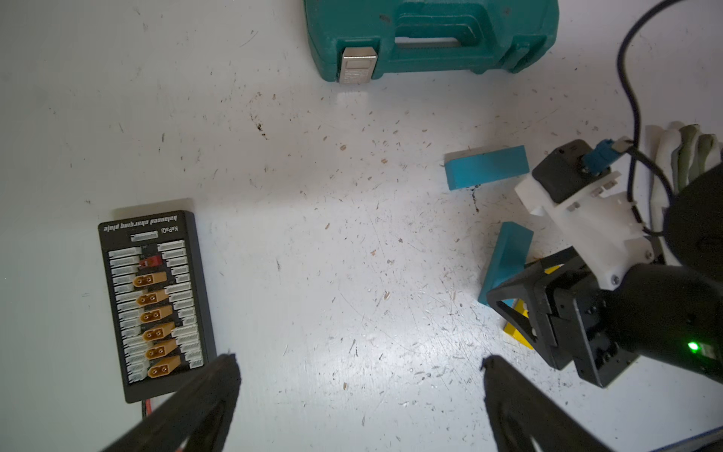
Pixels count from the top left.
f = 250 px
**Question:** Along the viewing direction, how far away is the spot at pixel x=144, y=84 in m?
**Answer:** Approx. 0.237 m.

**Question:** Compared with the spot at pixel x=503, y=187, is the spot at pixel x=298, y=283 closer to the camera?
**Answer:** Yes.

**Question:** distance from camera to the spot at pixel x=211, y=135 in m?
**Answer:** Approx. 0.245 m.

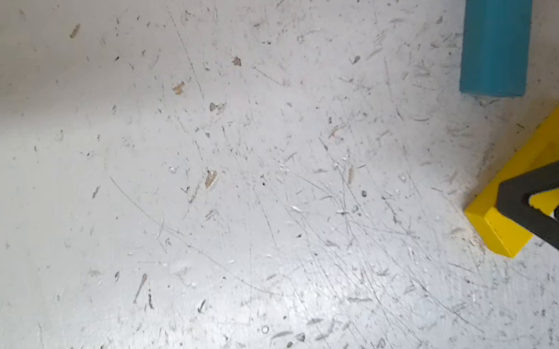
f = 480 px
**Question:** Along the viewing direction, how far away is the spot at pixel x=209, y=226 in m?
**Answer:** Approx. 0.236 m.

**Question:** Compared with the spot at pixel x=177, y=304, is the spot at pixel x=466, y=186 closer to the camera?
**Answer:** No.

**Question:** distance from camera to the spot at pixel x=221, y=347 in m?
**Answer:** Approx. 0.245 m.

